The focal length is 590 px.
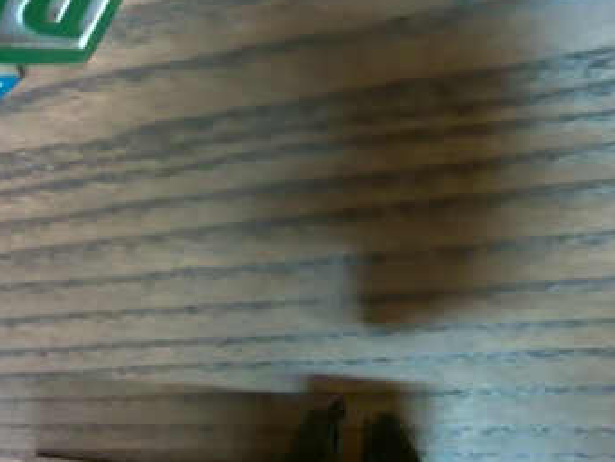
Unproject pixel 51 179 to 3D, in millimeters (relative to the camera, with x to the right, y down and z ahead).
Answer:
(-51, -10, 123)

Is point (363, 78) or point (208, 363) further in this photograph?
point (208, 363)

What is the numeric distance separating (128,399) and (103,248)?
0.035 meters

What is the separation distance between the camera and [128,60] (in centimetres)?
11.2

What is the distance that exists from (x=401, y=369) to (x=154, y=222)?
0.057 meters

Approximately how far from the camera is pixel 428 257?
108 millimetres

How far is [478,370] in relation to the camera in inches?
4.40

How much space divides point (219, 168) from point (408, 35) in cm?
4.3

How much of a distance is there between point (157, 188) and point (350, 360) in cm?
5.1

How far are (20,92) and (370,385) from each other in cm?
9.0

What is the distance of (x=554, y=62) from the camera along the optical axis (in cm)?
9.4

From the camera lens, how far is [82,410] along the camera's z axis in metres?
0.138

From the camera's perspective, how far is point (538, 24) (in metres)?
0.093

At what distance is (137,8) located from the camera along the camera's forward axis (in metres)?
0.109

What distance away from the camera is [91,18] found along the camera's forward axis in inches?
4.16

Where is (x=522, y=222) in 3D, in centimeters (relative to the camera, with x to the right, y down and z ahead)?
(3.9, -0.1, 10.2)

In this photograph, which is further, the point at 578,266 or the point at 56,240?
the point at 56,240

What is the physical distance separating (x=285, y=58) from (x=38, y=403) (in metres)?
0.097

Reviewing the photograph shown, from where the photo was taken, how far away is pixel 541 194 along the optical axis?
0.328ft

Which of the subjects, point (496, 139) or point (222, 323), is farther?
point (222, 323)

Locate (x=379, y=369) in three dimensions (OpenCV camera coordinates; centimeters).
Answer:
(1.5, 2.8, 11.7)
